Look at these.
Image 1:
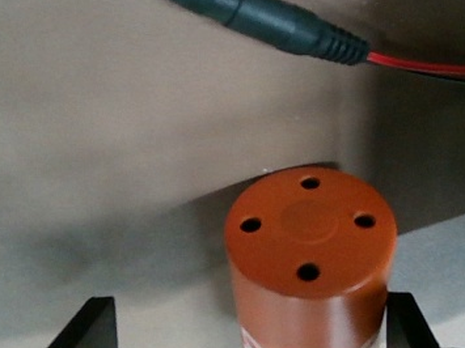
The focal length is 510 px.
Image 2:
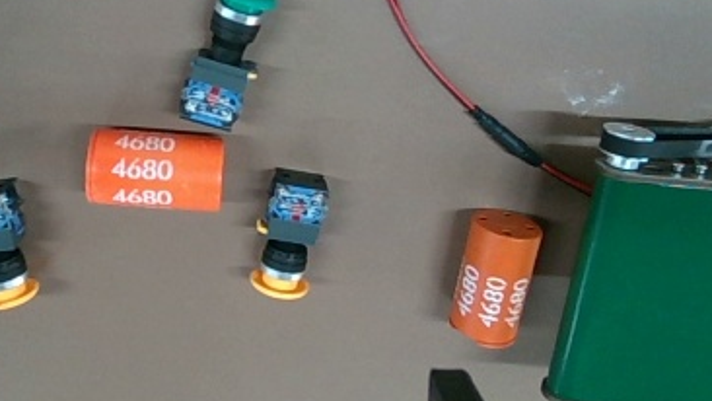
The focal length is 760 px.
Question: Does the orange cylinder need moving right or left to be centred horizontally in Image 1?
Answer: left

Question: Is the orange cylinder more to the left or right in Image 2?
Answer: left

